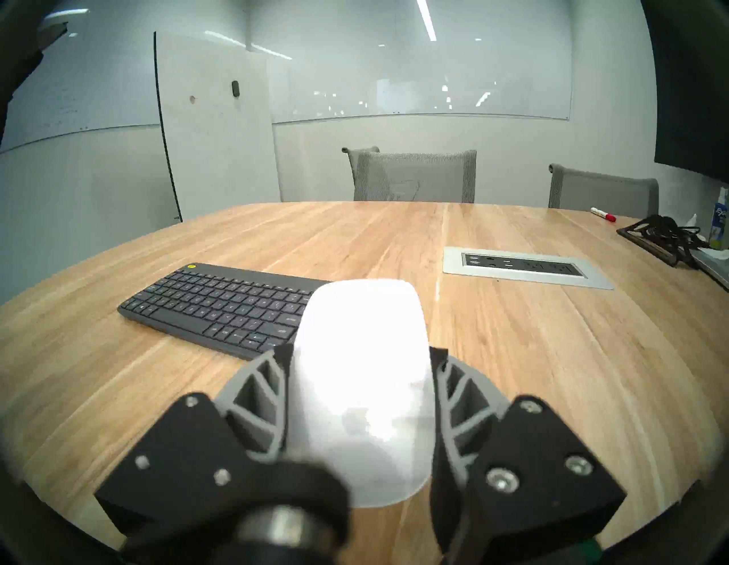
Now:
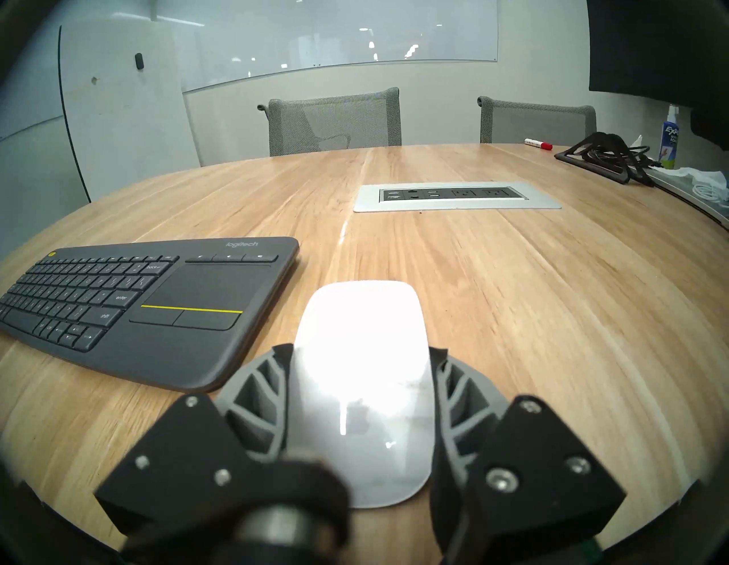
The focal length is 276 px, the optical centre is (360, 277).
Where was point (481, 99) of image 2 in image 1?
[552, 167]
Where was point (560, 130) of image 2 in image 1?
[625, 201]
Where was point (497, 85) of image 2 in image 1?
[567, 146]
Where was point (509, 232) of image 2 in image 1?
[569, 308]
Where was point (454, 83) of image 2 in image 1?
[526, 139]
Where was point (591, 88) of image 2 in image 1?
[656, 160]
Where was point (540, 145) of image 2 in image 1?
[605, 216]
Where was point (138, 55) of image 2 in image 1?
[235, 82]
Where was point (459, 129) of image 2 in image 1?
[528, 188]
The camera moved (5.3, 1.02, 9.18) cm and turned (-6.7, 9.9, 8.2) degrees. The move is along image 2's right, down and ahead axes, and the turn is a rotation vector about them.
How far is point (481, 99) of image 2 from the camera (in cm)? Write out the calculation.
In image 1: (552, 167)
Lens distortion: too large to triangulate
Depth by eye ≈ 83.1 cm
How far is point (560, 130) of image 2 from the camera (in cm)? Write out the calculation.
In image 1: (625, 201)
Lens distortion: too large to triangulate
Depth by eye ≈ 82.9 cm
